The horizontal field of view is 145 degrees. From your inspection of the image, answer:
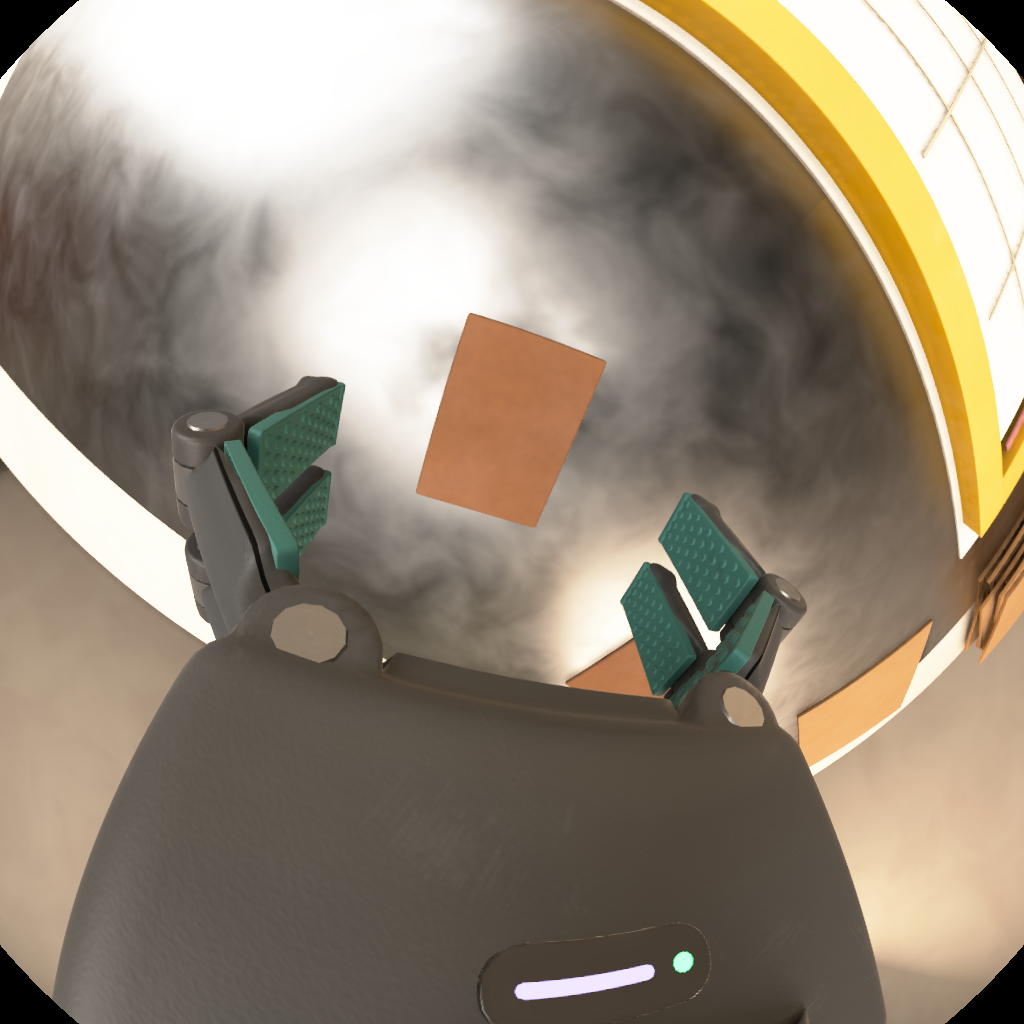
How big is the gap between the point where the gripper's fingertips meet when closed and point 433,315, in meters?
0.106

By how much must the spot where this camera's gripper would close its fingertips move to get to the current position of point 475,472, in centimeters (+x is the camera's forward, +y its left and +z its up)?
(8.1, 1.6, 1.9)

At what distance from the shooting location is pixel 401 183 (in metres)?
0.138

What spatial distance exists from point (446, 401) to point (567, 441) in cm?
6.4

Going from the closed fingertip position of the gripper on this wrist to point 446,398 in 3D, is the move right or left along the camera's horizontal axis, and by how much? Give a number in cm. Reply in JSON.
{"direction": "left", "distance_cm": 2.8}

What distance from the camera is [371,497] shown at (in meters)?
0.220

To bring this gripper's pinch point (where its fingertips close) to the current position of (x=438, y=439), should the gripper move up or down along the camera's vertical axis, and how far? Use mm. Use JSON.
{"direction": "up", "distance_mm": 35}

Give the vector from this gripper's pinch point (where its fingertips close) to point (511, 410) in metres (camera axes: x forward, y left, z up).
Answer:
(0.065, -0.003, 0.048)

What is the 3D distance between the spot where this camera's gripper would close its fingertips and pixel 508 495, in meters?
0.089

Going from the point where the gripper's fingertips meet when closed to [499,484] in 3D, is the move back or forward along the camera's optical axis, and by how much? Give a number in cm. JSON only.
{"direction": "forward", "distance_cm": 8.5}

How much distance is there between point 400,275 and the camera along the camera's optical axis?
161 mm

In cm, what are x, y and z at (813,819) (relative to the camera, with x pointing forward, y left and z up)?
(2.8, -3.6, -3.7)

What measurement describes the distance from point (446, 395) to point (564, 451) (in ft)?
0.217

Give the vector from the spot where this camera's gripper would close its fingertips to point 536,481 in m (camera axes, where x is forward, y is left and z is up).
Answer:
(0.084, -0.017, 0.014)

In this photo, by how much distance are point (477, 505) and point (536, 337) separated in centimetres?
9.4

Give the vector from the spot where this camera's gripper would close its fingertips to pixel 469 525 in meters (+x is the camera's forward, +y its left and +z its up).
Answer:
(0.101, 0.021, -0.010)

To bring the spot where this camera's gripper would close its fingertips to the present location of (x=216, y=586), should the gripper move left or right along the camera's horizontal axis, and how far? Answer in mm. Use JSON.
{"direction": "left", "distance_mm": 37}

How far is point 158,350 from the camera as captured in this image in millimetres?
165

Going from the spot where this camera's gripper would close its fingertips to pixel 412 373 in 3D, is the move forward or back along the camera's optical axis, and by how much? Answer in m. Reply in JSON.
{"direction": "forward", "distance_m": 0.057}

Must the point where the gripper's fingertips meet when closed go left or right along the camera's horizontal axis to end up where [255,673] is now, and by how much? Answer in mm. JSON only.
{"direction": "left", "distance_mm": 19}
